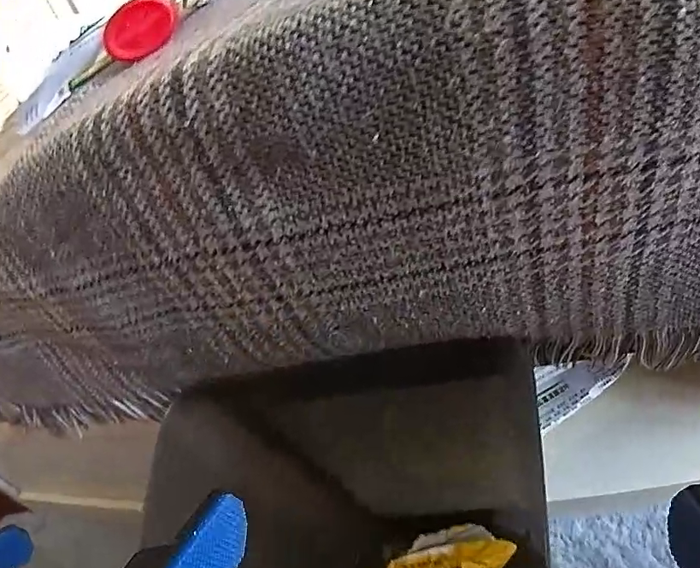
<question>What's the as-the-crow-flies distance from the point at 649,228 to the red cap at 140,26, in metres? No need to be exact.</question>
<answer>That's roughly 0.21 m.</answer>
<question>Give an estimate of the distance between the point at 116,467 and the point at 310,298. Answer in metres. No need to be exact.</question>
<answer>They're about 0.46 m apart.</answer>
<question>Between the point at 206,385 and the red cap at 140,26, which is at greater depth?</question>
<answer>The point at 206,385.</answer>
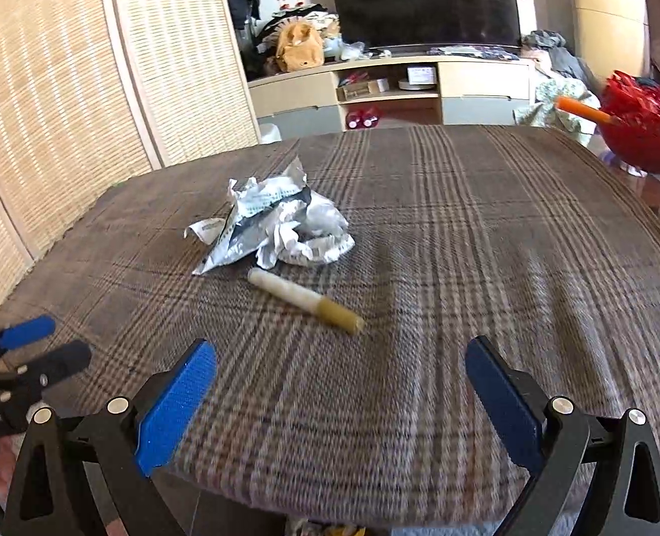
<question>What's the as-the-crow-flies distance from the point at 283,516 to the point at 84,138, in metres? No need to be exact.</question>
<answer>That's roughly 0.89 m.</answer>
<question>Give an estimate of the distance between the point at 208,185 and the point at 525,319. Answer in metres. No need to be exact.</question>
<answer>They're about 0.44 m apart.</answer>
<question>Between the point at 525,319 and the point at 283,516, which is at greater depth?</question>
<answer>The point at 525,319.</answer>
